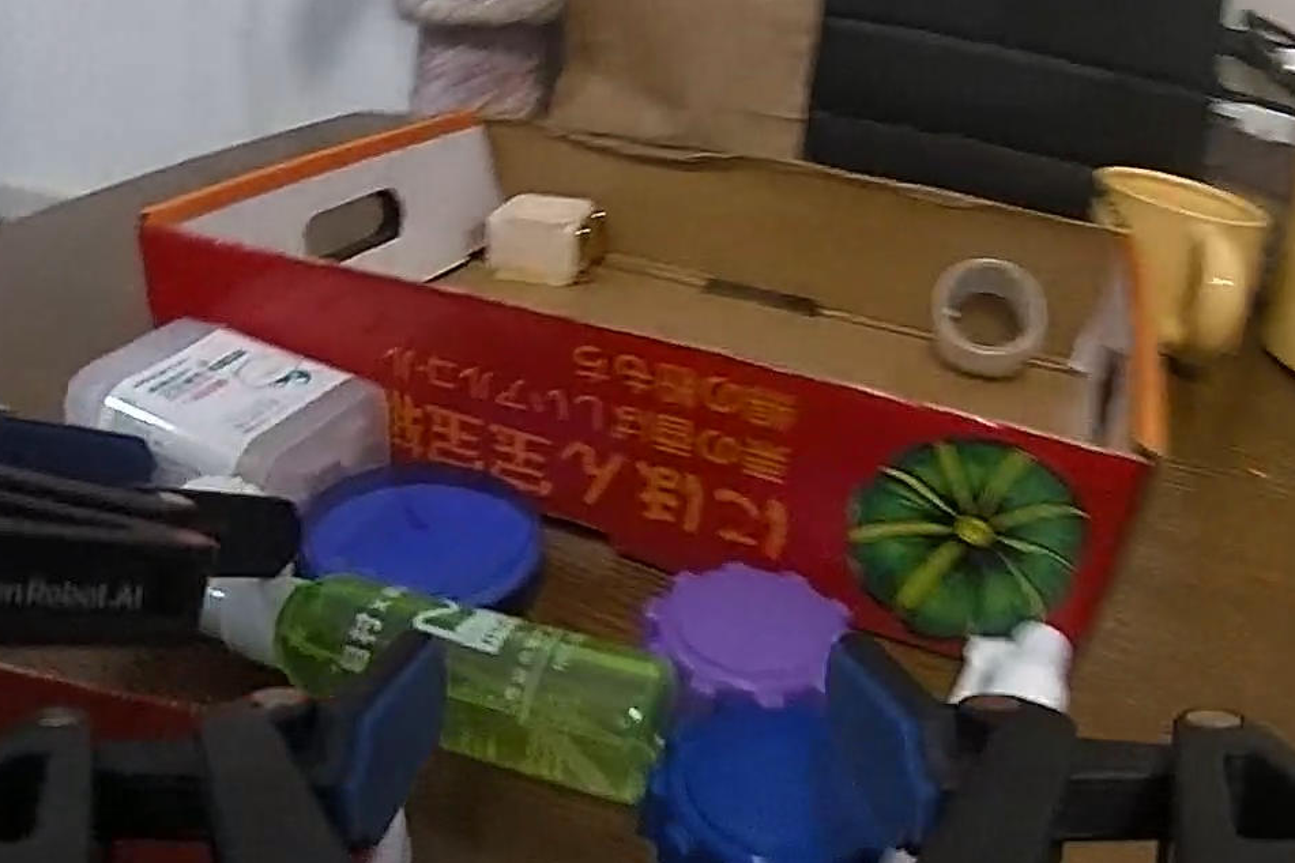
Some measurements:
[request] If someone said the dark blue cap seen at <759, 809> is to the right of the white charger plug in this photo, would they be wrong?
[reply] No.
[request] Cutting a taut straight cable from the camera to each object, which object, the green bottle seen at <500, 679> or the tape roll, gets the longer cable?
[reply] The tape roll.
[request] If you slide a sheet of paper up over the printed photo from its bottom edge, which of the yellow mug or the dark blue cap seen at <759, 809> gets hidden first?
[reply] The dark blue cap.
[request] If someone pokes the right side of the purple cap seen at <745, 634> from the camera's perspective, does it slide farther or closer with respect to the yellow mug?
[reply] Farther.
[request] Which should a helper touch first if told to work through the objects from right to left in this photo, the green bottle seen at <500, 679> or the tape roll?
[reply] The tape roll.
[request] If a robot misplaced the white charger plug onto the dark blue cap seen at <759, 809>'s location, which direction in the image fixes it, right or left?
[reply] Left.
